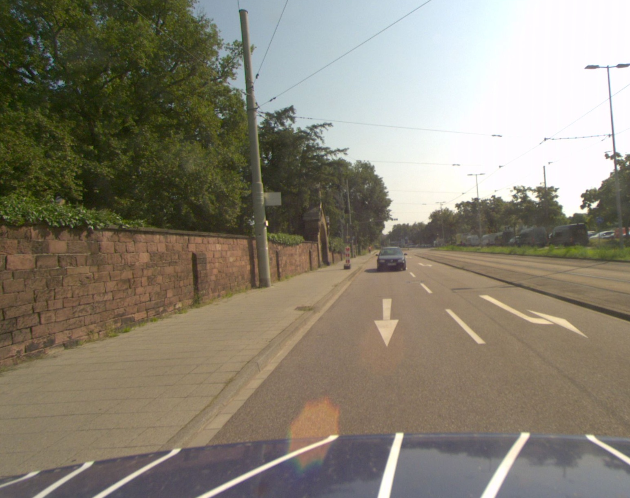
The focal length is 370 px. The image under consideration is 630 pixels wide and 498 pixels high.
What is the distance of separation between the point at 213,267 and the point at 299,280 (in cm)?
740

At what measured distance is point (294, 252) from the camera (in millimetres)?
20977

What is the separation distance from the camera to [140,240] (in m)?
8.74

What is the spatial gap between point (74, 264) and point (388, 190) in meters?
65.7

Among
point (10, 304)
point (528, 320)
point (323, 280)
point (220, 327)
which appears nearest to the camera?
point (10, 304)

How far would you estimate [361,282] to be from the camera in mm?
16452

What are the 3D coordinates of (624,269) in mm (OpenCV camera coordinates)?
(12624, 865, 12774)

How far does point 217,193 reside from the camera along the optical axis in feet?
70.4

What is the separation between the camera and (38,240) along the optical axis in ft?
21.4

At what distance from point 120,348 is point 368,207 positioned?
63654 millimetres

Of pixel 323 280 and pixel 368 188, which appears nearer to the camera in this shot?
pixel 323 280

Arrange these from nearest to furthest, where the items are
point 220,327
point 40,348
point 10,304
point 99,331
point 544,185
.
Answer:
point 10,304 < point 40,348 < point 99,331 < point 220,327 < point 544,185

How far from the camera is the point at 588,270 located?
13.7 metres

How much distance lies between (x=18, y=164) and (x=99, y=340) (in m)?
10.5

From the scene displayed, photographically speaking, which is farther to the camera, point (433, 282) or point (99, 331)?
point (433, 282)

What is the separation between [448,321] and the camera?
7418mm

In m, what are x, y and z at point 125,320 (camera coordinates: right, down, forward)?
(-3.43, 1.35, 8.11)

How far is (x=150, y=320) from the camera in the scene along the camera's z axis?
29.0ft

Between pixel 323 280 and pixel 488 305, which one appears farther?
pixel 323 280

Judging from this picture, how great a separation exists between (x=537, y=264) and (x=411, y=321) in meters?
15.6

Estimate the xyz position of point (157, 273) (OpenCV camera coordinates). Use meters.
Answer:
(-3.28, 0.55, 9.21)

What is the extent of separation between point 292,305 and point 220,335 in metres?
3.24

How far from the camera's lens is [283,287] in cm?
1562
